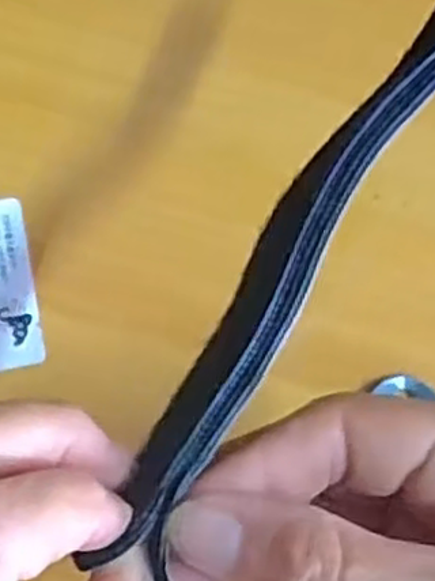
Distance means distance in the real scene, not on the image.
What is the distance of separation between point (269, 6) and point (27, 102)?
0.093 metres

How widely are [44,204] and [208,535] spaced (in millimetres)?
181

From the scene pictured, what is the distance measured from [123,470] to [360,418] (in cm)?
5.2

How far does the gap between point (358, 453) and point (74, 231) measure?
0.548ft

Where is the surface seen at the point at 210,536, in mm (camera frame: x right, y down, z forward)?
(-1, 49, 183)

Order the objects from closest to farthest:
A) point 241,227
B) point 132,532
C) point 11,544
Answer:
point 11,544, point 132,532, point 241,227

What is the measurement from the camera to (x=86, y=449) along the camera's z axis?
0.187 meters

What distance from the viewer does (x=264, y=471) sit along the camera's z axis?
19.5 centimetres

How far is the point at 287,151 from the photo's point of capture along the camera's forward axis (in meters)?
0.336

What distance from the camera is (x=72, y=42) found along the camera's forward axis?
1.141ft

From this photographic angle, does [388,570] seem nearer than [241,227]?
Yes

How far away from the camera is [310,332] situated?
0.320 metres

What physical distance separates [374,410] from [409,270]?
0.454 feet

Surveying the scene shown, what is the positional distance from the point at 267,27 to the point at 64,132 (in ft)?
0.267

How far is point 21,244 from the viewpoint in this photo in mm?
331

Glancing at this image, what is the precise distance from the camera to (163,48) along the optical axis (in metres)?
0.350

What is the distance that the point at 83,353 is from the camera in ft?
1.052

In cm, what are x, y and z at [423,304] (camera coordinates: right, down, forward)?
(7.0, 0.5, 32.5)

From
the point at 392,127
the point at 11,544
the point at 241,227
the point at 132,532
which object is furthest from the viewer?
the point at 241,227

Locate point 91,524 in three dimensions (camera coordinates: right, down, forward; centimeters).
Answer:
(-2.3, 4.3, 16.9)

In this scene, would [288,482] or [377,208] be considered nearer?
[288,482]

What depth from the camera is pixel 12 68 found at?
0.345 meters

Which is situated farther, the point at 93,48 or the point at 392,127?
the point at 93,48
